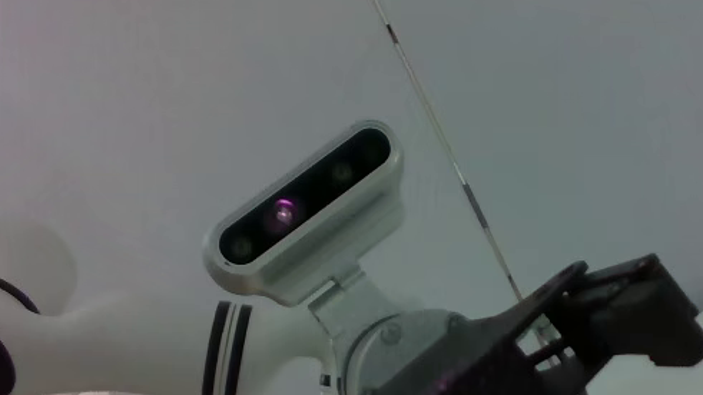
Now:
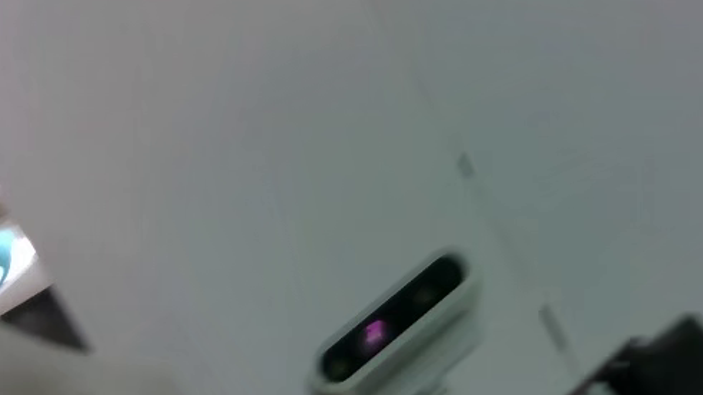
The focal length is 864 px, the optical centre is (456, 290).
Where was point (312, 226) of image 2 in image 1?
[224, 82]
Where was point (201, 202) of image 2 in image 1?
[99, 46]
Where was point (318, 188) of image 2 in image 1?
[231, 39]
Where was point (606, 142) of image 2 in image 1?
[545, 11]
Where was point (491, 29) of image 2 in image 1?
out of view
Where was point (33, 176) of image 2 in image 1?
out of view
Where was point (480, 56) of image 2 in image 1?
out of view
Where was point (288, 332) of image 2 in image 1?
[196, 197]
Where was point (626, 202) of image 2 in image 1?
[561, 78]
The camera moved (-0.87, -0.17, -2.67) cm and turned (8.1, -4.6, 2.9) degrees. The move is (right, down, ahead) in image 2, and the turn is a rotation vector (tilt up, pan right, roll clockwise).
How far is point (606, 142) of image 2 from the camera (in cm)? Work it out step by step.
In image 1: (545, 11)
Lens distortion: small
Corrected for the turn = (545, 11) rotated by (-8.1, 4.6, -2.9) degrees = (601, 133)
Parallax in y = 133 - 142 = -9 px, too small to triangulate
Depth by eye ~ 75.4 cm
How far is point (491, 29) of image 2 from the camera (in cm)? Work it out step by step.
In image 1: out of view, so can't triangulate
Depth by eye ~ 73.1 cm
